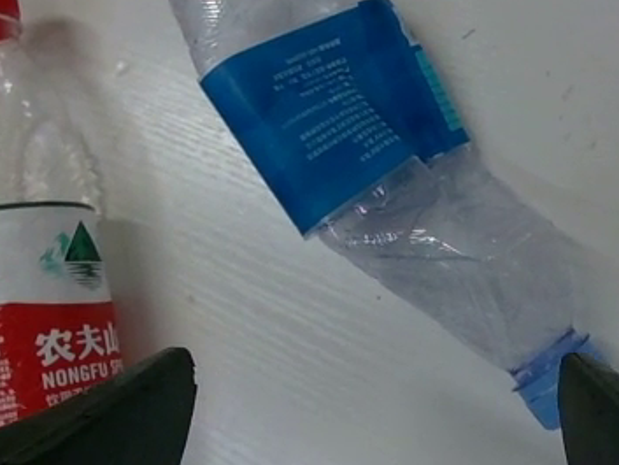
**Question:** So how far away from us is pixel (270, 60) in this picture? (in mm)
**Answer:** 243 millimetres

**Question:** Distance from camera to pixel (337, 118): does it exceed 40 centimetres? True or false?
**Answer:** false

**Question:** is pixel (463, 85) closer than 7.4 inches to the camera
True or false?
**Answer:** false

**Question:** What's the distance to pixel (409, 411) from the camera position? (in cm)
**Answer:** 27.0 centimetres

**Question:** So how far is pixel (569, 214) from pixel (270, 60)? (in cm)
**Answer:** 12.4 centimetres

